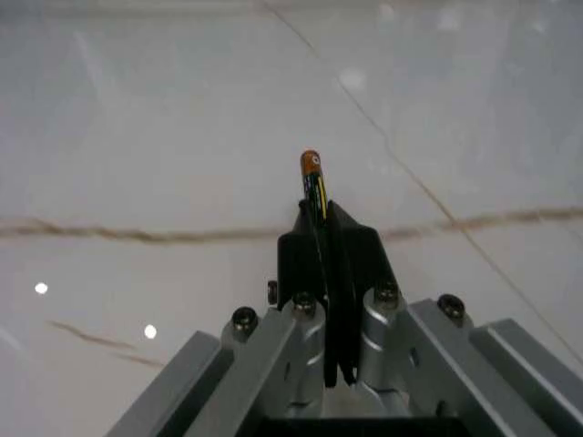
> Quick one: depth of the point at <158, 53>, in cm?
The depth is 26.0 centimeters.
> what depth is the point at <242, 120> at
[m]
Looks like 0.196 meters.
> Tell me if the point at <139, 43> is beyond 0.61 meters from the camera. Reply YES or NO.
NO.
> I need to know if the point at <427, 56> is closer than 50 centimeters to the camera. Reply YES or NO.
YES.
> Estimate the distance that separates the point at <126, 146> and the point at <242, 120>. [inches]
Best guess: 2.9 inches.
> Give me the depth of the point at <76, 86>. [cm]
Close to 23.5 centimeters.
